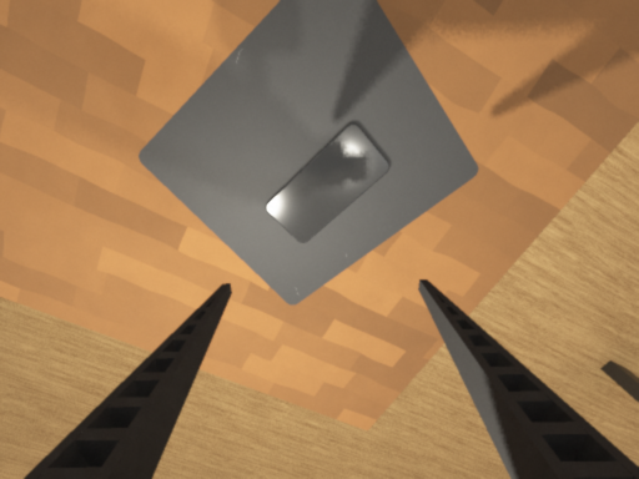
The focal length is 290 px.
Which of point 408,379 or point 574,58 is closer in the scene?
point 574,58

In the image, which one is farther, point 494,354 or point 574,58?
point 574,58

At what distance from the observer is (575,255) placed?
4.288ft

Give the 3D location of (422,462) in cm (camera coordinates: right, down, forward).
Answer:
(66.0, 142.7, 186.8)

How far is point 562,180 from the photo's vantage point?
33.8 centimetres

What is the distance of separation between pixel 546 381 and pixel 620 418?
60.7cm

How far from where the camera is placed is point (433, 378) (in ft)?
5.222

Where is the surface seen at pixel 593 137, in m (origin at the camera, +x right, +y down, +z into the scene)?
(0.301, -0.112, 0.320)

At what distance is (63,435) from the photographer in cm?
177.0

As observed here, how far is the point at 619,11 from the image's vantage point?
0.909ft

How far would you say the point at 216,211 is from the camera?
1.155ft

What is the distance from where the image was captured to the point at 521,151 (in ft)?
1.069

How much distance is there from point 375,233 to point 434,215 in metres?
0.075

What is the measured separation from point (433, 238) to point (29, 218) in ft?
1.635

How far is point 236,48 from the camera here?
288mm

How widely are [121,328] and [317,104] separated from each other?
407mm

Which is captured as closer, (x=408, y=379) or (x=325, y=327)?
(x=325, y=327)
